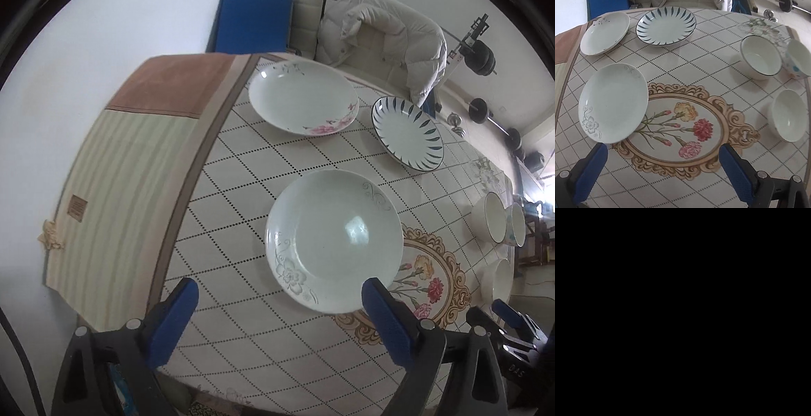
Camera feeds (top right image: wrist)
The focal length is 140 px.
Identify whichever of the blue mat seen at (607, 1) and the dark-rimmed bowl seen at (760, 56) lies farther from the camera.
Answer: The blue mat.
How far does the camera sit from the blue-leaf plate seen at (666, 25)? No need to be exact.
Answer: Its depth is about 38 centimeters.
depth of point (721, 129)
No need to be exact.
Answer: That's 29 centimeters.
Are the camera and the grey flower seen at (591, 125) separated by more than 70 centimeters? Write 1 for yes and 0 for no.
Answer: 0
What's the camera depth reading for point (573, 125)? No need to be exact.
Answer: 32 centimeters or so.
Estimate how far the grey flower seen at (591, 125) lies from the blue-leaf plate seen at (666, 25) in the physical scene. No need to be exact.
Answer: Estimated: 36 centimeters.
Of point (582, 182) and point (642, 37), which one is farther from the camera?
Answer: Point (642, 37) is deeper.
